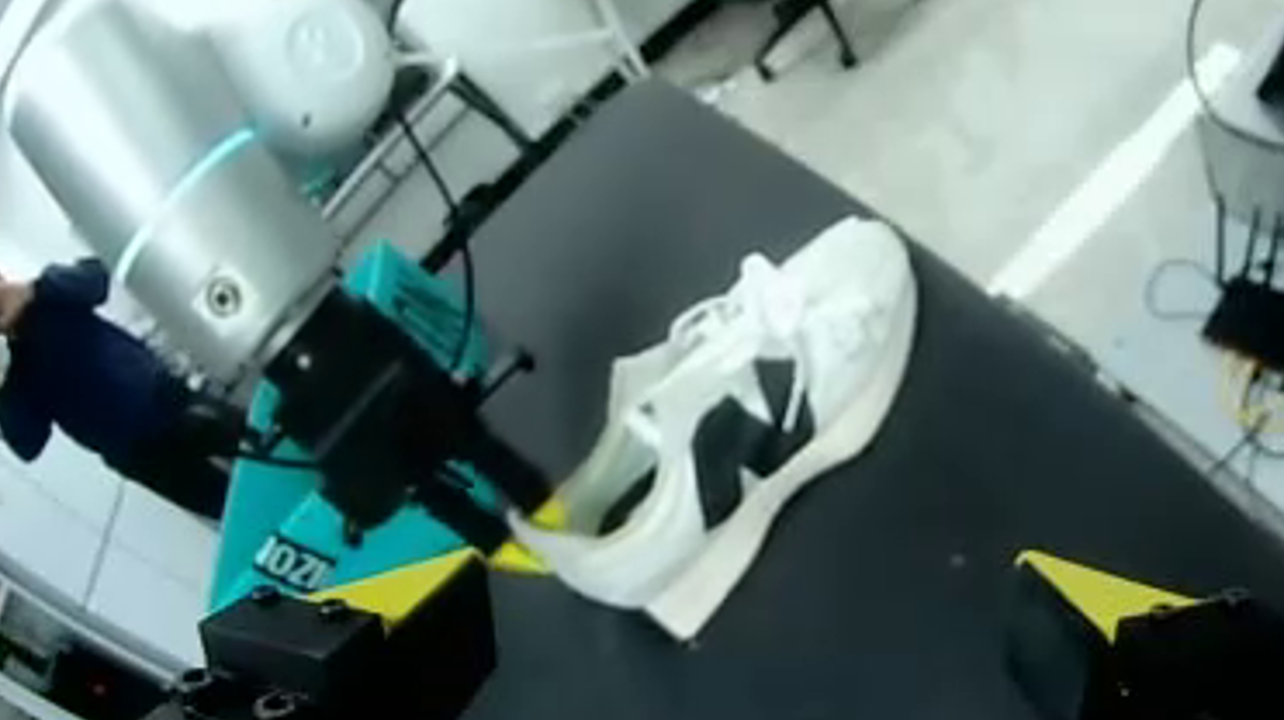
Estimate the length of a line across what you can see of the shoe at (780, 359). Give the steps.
Actual span ≈ 28.2 cm
Opposite edges: (575, 587), (894, 235)
Apparent span = √((894 - 575)² + (587 - 235)²) = 475 px
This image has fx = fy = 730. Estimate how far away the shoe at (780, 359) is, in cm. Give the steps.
Depth = focal length · actual span / apparent span = 730 · 28.2 / 475 = 43.3 cm
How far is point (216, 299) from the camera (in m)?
0.249
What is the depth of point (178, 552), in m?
2.423
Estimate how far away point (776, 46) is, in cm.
273.7
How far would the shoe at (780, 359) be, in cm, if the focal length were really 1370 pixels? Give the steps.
Depth = focal length · actual span / apparent span = 1370 · 28.2 / 475 = 81.3 cm
